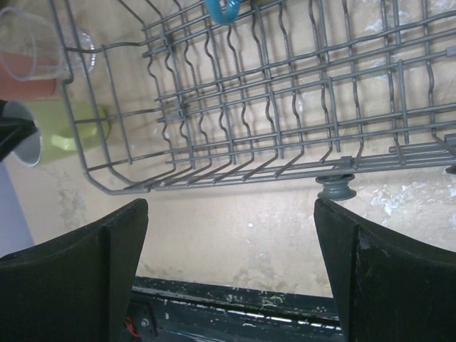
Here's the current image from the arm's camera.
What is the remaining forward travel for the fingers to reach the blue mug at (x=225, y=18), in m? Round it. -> 0.20
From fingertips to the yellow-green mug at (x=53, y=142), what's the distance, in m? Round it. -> 0.30
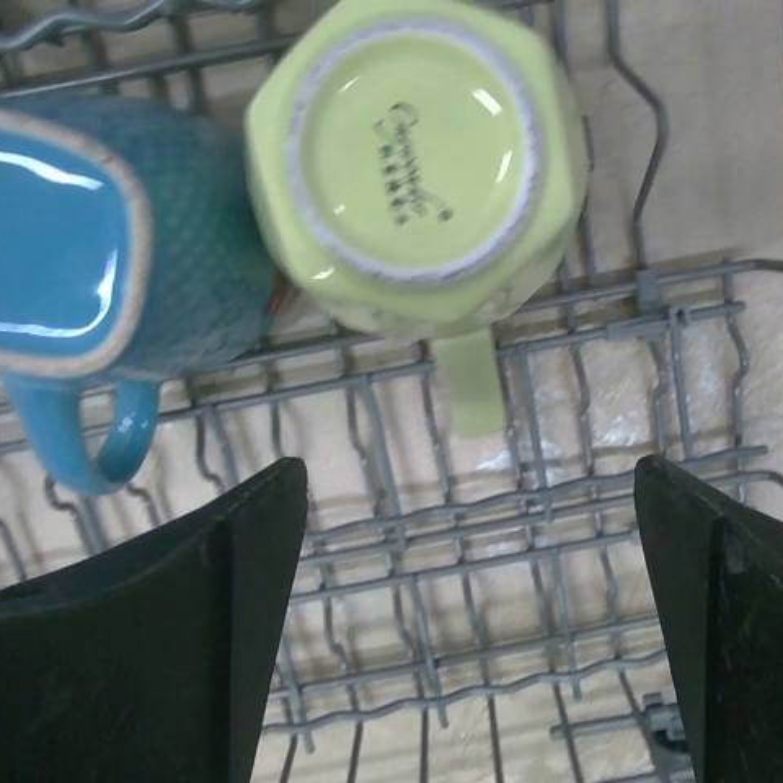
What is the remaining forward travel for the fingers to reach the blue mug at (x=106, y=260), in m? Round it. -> 0.02
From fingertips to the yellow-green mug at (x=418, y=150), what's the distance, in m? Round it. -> 0.07
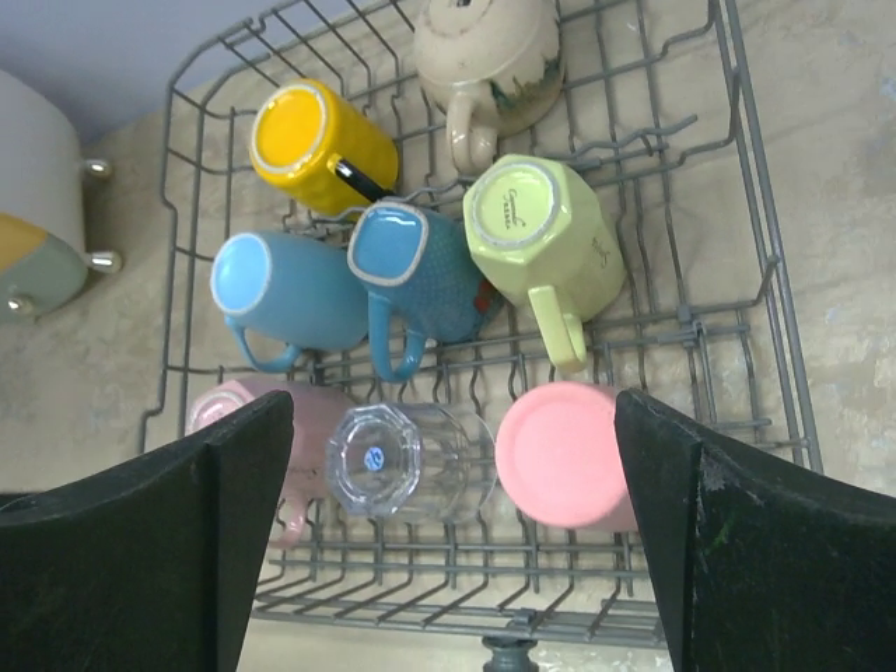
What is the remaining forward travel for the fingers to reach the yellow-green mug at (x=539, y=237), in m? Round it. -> 0.13
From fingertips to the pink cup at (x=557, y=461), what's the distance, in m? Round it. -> 0.10
